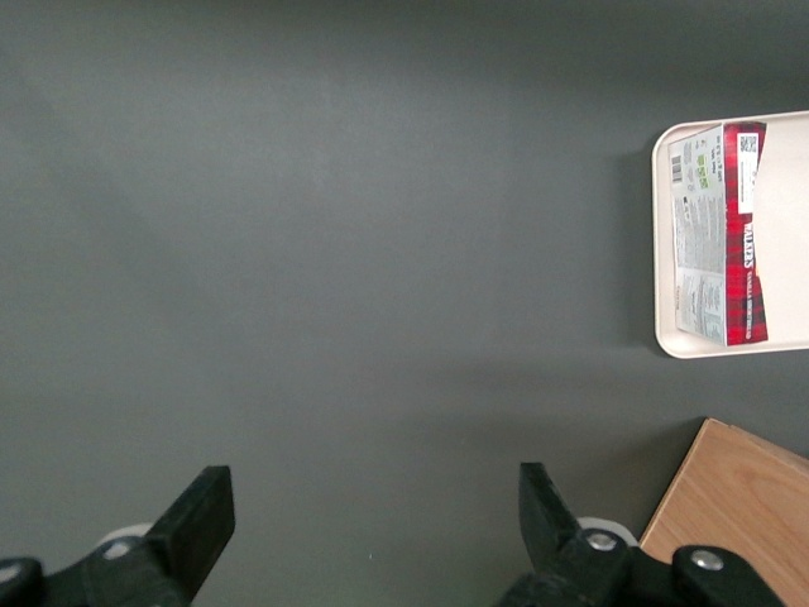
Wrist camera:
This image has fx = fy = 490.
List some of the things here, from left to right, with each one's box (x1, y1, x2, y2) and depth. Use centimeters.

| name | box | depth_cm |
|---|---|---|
| white plastic tray | [652, 111, 809, 358] | 55.1 |
| red shortbread box | [669, 121, 767, 345] | 47.9 |

